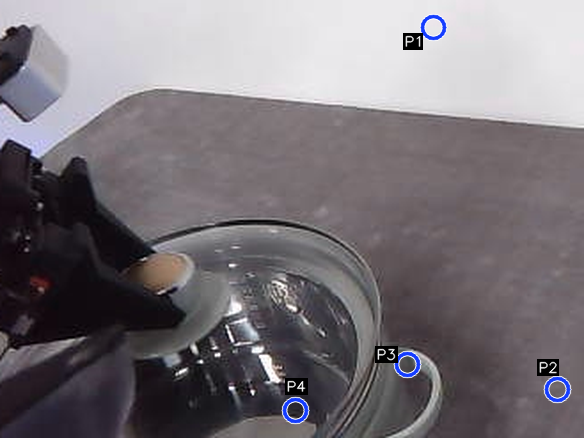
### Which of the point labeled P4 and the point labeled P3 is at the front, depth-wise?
Weighing the point labeled P4 against the point labeled P3 for camera distance, the nearer is the point labeled P3.

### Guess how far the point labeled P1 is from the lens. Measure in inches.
The point labeled P1 has a depth from the camera of 33 inches.

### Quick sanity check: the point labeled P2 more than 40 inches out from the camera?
Nope.

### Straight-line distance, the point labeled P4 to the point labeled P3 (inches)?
A string stretched from the point labeled P4 to the point labeled P3 would measure 6 inches.

